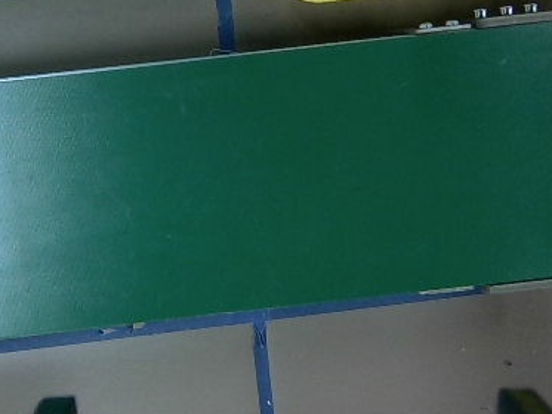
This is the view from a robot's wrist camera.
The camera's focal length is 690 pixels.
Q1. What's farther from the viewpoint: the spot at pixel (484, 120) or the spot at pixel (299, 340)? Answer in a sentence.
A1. Of the spot at pixel (484, 120) and the spot at pixel (299, 340), the one sitting further away is the spot at pixel (299, 340).

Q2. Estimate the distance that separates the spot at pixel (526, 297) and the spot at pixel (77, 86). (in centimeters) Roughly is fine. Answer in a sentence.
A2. The spot at pixel (526, 297) and the spot at pixel (77, 86) sit about 34 centimetres from each other.

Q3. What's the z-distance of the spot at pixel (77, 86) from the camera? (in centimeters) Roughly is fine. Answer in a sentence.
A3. The distance from the camera to the spot at pixel (77, 86) is 37 centimetres.

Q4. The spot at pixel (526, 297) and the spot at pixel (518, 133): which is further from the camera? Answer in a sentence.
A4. Of the spot at pixel (526, 297) and the spot at pixel (518, 133), the one farther from the camera is the spot at pixel (526, 297).

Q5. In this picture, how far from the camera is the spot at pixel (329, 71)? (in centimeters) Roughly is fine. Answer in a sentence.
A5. The spot at pixel (329, 71) sits 38 centimetres from the camera.

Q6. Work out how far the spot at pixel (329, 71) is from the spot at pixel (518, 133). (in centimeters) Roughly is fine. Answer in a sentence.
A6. The vector from the spot at pixel (329, 71) to the spot at pixel (518, 133) has a length of 11 centimetres.

